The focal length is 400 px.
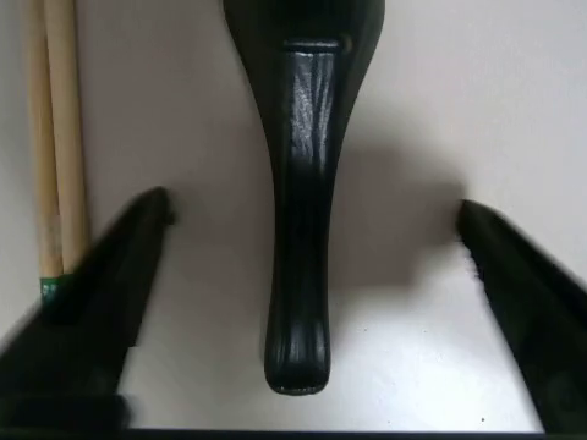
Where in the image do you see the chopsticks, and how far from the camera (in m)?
[53,146], 0.118 m

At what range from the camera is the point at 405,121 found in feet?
0.426

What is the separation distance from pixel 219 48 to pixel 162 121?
28 mm

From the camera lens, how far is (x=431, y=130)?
131mm

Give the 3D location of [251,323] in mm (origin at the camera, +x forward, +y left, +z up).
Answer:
(138, 15, -36)

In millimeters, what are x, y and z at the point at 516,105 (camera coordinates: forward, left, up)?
(132, -73, 37)

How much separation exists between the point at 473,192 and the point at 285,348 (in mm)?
81

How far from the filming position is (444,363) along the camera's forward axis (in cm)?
14.4

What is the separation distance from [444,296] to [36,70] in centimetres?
14.7

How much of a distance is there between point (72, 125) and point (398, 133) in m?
0.100

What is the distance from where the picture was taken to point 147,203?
0.112m

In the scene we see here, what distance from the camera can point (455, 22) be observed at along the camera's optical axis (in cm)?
12.6

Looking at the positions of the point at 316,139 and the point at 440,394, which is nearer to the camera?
the point at 316,139

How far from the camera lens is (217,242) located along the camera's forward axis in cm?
13.2

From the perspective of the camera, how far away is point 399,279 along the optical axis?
139 mm

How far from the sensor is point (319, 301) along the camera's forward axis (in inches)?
4.62
